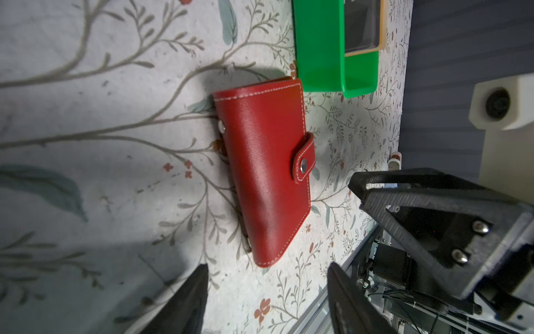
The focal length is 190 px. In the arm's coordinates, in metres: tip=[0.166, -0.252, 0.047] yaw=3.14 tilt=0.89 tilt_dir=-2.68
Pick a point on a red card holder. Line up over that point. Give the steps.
Red card holder: pixel (267, 139)
Going straight down, the gripper lands at: (223, 250)
Error right in the image ≈ 0.014 m
Error up in the image ≈ 0.063 m
Image right, in the arm's axes = (cos(yaw), sin(yaw)) = (cos(3.14), sin(3.14)) = (-1.000, 0.002)
Image up, in the arm's axes = (-sin(yaw), cos(yaw)) = (-0.002, -1.000)
Move = error right · image right + error up · image up = 0.014 · (-1.000, 0.002) + 0.063 · (-0.002, -1.000) = (-0.014, -0.063) m
Goal = tip + move = (0.166, -0.252) + (-0.014, -0.063) = (0.152, -0.315) m
Length of the move = √((-0.014)² + (-0.063)²) = 0.065 m
Lined up already (within 0.02 m)? 0.065 ≥ 0.02, so no
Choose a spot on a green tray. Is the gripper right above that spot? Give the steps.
Green tray: pixel (329, 72)
Going straight down, the gripper lands at: (223, 250)
Error right in the image ≈ 0.067 m
Error up in the image ≈ 0.108 m
Image right, in the arm's axes = (cos(yaw), sin(yaw)) = (cos(3.14), sin(3.14)) = (-1.000, 0.002)
Image up, in the arm's axes = (-sin(yaw), cos(yaw)) = (-0.002, -1.000)
Move = error right · image right + error up · image up = 0.067 · (-1.000, 0.002) + 0.108 · (-0.002, -1.000) = (-0.067, -0.108) m
Goal = tip + move = (0.166, -0.252) + (-0.067, -0.108) = (0.099, -0.360) m
Length of the move = √((-0.067)² + (-0.108)²) = 0.127 m
Lined up (within 0.02 m)? 0.127 ≥ 0.02, so no
